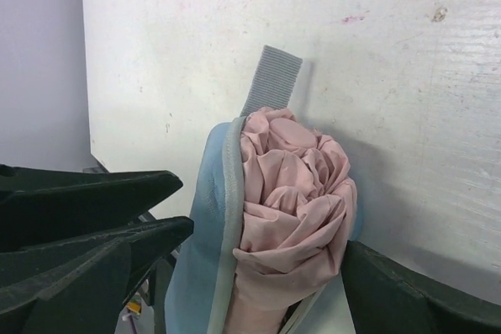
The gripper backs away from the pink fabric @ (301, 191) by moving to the left.
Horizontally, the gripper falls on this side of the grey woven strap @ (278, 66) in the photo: left
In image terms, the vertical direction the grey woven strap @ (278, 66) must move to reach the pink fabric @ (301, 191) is down.
